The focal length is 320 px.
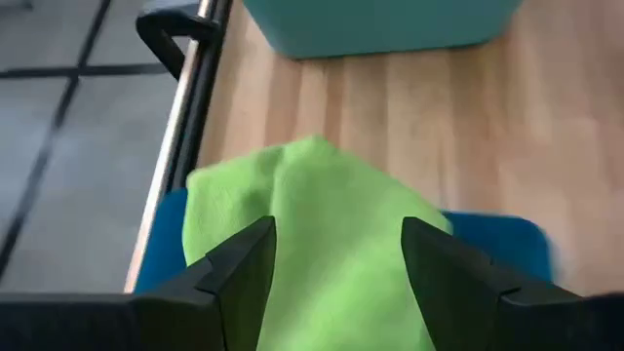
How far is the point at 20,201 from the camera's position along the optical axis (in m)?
1.407

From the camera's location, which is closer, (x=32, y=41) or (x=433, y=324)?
(x=433, y=324)

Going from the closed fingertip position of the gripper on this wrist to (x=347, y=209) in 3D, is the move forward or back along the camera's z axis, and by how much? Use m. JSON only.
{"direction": "forward", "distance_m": 0.080}

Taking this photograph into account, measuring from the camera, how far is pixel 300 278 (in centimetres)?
17.9

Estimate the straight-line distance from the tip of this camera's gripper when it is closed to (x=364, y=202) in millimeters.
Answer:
82

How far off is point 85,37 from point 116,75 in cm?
39.2

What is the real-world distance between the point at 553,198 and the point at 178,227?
0.287 meters

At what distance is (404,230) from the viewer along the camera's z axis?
10.4 cm

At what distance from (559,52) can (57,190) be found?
5.801ft

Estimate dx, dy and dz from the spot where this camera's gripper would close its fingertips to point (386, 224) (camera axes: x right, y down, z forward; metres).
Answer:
(0.032, 0.008, 0.073)

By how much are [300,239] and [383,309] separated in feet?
0.191

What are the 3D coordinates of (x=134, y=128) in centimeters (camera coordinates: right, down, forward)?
(-82.2, -22.8, 143.2)

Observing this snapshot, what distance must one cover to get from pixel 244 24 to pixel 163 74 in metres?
1.354

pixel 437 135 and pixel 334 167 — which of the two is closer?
pixel 334 167

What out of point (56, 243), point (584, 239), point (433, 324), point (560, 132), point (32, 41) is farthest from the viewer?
point (32, 41)

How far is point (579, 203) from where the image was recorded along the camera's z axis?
9.51 inches

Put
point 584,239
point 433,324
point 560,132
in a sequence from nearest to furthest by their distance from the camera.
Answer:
point 433,324 < point 584,239 < point 560,132

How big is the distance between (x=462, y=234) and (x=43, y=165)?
184.8 centimetres

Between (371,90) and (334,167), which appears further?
(371,90)

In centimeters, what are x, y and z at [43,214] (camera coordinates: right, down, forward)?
(-118.1, 16.1, 136.2)

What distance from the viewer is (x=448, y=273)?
77mm

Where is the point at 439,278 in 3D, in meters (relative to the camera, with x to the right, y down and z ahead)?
(0.032, 0.026, 0.080)

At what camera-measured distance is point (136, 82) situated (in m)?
1.529

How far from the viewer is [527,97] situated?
27.8cm

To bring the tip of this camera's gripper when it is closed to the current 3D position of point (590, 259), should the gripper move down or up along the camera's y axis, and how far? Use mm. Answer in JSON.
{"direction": "down", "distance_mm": 40}

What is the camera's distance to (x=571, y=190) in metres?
0.245

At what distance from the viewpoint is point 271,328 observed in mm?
172
